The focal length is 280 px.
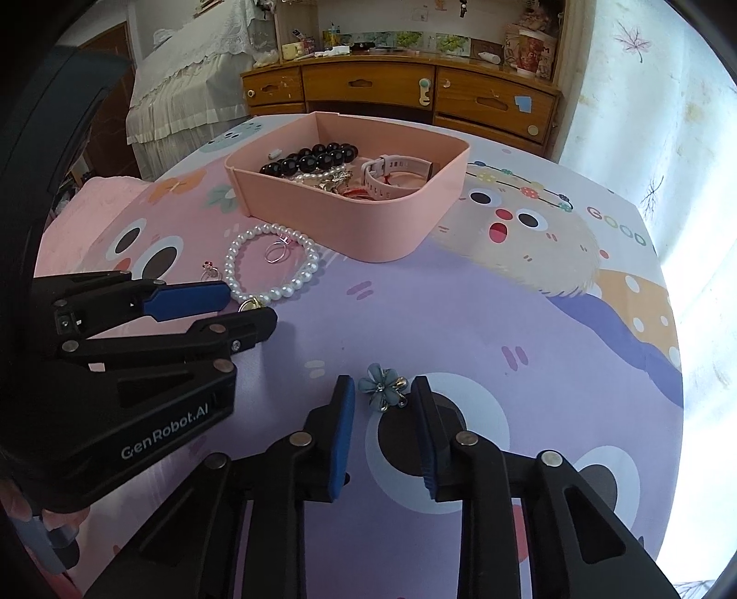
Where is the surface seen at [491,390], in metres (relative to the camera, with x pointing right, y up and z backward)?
(0.054, -0.036, -0.129)

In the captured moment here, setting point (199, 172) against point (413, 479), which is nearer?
point (413, 479)

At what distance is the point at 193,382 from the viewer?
6.3 cm

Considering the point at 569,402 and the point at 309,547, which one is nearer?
the point at 309,547

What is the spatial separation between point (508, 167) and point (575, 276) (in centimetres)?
15.8

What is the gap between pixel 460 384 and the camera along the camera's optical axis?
0.432ft

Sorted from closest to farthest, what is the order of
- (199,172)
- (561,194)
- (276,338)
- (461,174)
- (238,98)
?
1. (276,338)
2. (461,174)
3. (561,194)
4. (199,172)
5. (238,98)

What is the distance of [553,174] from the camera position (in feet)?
0.83

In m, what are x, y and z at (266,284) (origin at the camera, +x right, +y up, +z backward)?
(-0.073, 0.021, -0.168)

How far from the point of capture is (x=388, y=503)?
0.335ft

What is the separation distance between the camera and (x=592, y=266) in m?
0.17

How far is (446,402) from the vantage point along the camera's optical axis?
0.415 feet

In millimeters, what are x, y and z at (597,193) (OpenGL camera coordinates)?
(259, 149, -243)

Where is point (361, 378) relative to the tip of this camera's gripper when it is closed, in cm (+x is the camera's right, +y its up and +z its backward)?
(-1.1, 0.7, -0.5)

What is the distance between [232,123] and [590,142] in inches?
53.43

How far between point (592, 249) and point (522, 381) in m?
0.15

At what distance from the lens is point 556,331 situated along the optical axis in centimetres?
14.5

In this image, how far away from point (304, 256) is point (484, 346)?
124 millimetres

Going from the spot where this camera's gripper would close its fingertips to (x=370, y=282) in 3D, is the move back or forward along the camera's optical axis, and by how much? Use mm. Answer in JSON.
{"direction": "forward", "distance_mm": 37}

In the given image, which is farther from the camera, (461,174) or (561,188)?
(561,188)

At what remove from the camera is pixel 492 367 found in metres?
0.14

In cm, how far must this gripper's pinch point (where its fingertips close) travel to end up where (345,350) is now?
3.1

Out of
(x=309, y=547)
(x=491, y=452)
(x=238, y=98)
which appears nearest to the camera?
(x=491, y=452)

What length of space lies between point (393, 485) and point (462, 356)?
0.234 feet

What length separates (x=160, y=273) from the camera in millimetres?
181

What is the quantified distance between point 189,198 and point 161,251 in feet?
0.29

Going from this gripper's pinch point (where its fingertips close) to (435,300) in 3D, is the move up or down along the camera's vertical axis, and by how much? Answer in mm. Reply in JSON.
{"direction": "up", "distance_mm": 46}
